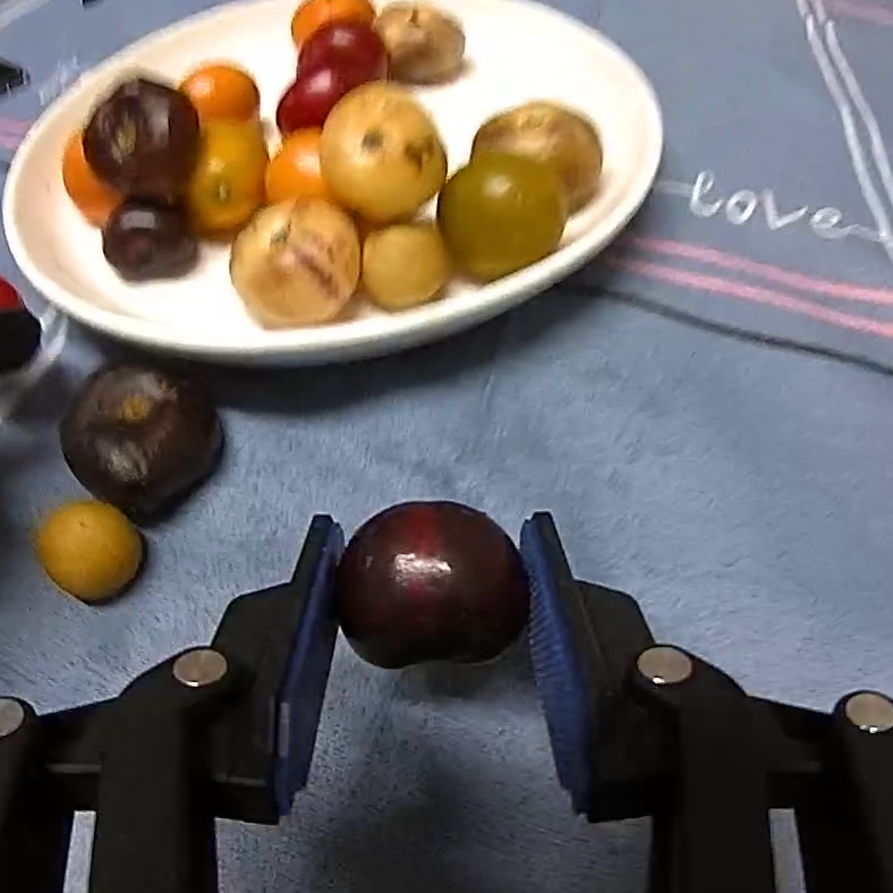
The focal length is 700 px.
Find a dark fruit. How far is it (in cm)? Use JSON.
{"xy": [428, 578], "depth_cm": 10.2}
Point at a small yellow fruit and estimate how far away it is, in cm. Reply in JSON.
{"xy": [88, 547], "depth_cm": 14.7}
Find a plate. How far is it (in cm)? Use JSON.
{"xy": [529, 51], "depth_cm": 30.0}
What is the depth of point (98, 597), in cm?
15.2
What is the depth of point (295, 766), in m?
0.07
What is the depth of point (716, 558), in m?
0.16
